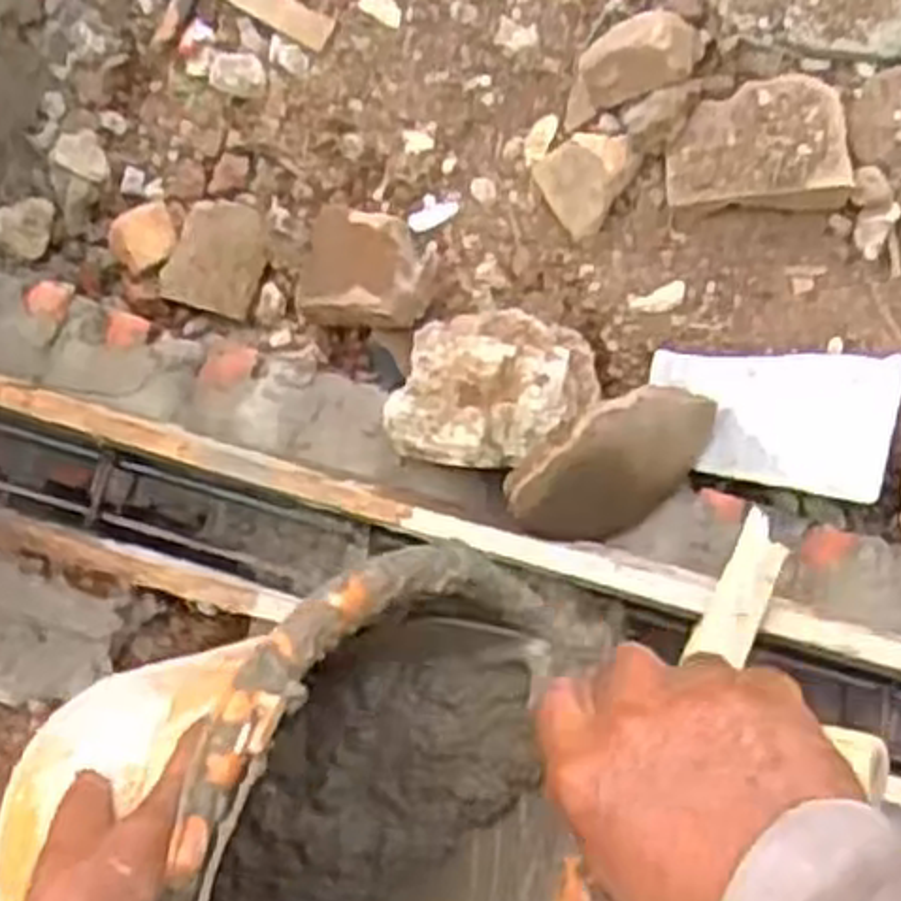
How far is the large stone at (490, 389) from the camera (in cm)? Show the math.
Endpoints: (386, 400), (599, 399)
Physical size: about 17.1 cm
Size in the image = sqrt((599 - 386)^2 + (400 - 399)^2) = 213 px
Focal length: about 1290 px
Depth = focal length * physical size / size in the image = 1290 * 17.1 / 213 = 103.6 cm
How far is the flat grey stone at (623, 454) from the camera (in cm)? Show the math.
Endpoints: (523, 530), (709, 398)
Physical size: about 18.2 cm
Size in the image = sqrt((709 - 523)^2 + (530 - 398)^2) = 228 px
Depth = focal length * physical size / size in the image = 1290 * 18.2 / 228 = 103.0 cm
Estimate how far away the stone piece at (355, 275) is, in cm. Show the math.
Endpoints: (298, 272), (432, 272)
Physical size: about 11.8 cm
Size in the image = 432 - 298 = 134 px
Depth = focal length * physical size / size in the image = 1290 * 11.8 / 134 = 113.6 cm
